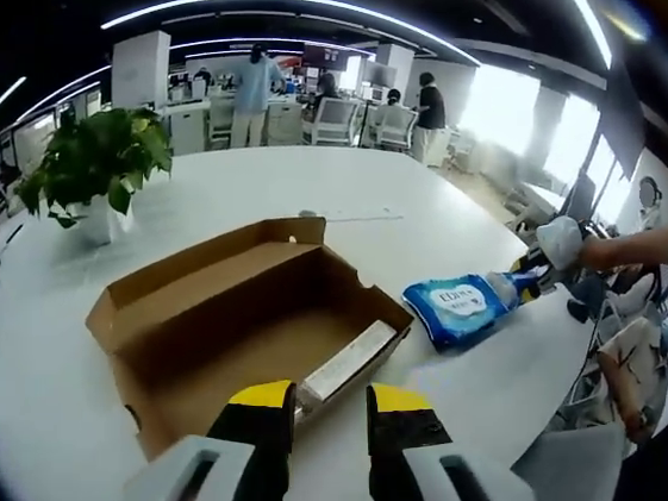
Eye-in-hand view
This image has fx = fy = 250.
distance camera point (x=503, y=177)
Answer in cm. 351.8 centimetres.
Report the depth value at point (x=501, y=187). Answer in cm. 357.8 centimetres.
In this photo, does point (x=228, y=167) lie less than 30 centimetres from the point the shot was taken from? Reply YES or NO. NO.
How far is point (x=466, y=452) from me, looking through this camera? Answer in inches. 1.9 inches.
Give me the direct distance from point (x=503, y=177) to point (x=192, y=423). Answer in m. 4.779 metres.
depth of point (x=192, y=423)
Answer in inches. 7.6 inches.
